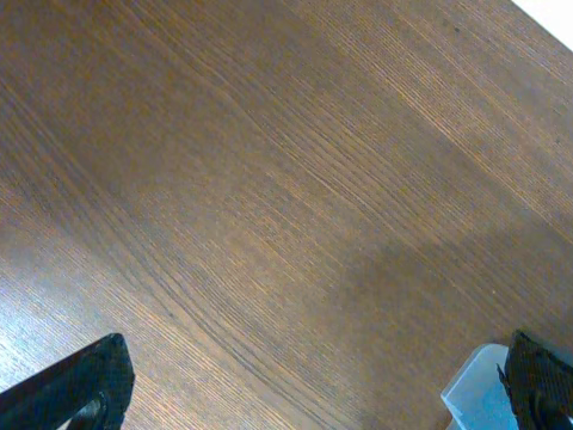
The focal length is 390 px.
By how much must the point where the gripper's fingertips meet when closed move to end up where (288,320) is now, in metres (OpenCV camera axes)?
(-0.006, 0.057, 0.239)

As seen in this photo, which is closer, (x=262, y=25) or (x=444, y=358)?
(x=444, y=358)

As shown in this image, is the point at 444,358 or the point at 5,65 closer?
the point at 444,358

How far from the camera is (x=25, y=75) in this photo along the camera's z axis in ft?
1.17

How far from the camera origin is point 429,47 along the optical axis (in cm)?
35.1

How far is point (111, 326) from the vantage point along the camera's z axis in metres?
0.34

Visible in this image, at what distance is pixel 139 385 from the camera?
1.093 feet

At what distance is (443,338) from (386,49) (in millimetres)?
268

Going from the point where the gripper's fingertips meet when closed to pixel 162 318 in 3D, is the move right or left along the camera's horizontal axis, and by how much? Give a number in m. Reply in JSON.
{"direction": "left", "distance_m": 0.111}

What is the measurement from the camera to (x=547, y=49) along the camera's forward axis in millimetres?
348

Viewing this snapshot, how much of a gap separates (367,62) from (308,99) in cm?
6.5

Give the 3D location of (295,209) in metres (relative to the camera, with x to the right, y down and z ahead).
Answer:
(0.009, -0.005, 0.342)

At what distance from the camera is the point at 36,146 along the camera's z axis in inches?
13.85

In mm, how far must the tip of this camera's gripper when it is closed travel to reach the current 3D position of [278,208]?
251

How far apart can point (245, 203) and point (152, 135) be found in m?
0.10

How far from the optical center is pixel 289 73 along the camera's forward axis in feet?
1.16

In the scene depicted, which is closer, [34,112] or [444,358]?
[444,358]

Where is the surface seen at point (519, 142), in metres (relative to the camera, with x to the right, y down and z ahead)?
(0.218, -0.068, 0.342)

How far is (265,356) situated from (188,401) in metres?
0.07

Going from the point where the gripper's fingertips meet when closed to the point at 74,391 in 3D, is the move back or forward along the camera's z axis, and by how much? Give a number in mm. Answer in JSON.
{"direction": "back", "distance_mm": 17}

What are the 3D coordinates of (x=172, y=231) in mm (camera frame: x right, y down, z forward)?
(-97, 14, 343)

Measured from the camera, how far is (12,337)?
0.34m

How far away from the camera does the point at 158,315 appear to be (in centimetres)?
33.7

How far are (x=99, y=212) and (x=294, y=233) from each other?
0.548 ft

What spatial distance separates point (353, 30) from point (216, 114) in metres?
0.15
